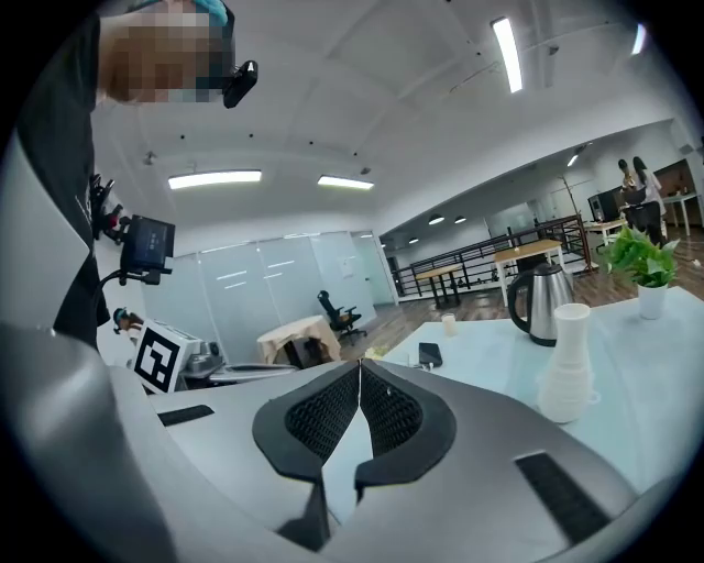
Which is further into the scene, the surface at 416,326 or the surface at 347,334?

the surface at 347,334

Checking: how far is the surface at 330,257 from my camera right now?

about 3.75 m

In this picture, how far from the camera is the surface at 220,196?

about 2.50 m

